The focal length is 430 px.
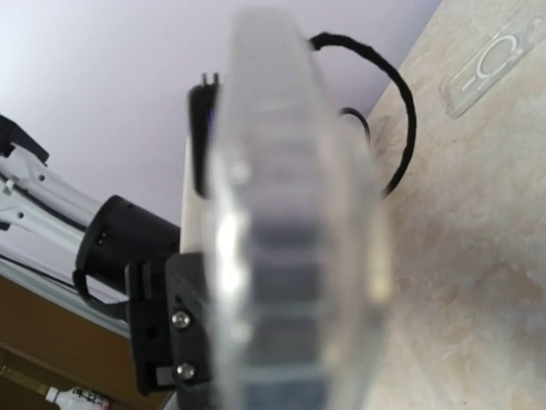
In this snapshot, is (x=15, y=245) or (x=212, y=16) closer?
(x=212, y=16)

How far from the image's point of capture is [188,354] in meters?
0.165

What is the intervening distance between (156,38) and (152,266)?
54.3 cm

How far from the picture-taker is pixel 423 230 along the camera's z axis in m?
0.391

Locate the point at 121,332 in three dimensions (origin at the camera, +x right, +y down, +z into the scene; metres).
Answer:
(-0.270, 0.233, 0.759)

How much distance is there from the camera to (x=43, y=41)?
0.621 m

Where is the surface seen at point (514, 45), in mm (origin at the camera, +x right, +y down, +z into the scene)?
(246, -160, 388)

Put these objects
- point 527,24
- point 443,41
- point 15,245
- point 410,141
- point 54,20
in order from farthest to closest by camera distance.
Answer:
point 15,245 > point 54,20 > point 443,41 > point 410,141 > point 527,24

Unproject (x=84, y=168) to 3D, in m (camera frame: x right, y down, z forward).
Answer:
(-0.316, -0.063, 0.714)

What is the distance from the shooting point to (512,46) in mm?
390

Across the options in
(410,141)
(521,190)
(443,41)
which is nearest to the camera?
(521,190)

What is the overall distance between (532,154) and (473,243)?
8.4 centimetres

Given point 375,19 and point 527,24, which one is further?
point 375,19

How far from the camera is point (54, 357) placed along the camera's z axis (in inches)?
57.47

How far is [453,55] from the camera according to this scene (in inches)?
19.65

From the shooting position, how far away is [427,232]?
15.12 inches

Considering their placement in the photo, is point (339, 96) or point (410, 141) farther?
point (339, 96)

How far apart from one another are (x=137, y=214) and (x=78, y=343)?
1.441m

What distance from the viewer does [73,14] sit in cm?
60.8

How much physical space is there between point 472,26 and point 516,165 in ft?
0.855

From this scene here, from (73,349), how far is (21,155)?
138.6 cm

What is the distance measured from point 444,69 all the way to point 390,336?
33.6 cm

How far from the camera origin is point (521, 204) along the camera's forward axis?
29.3 centimetres
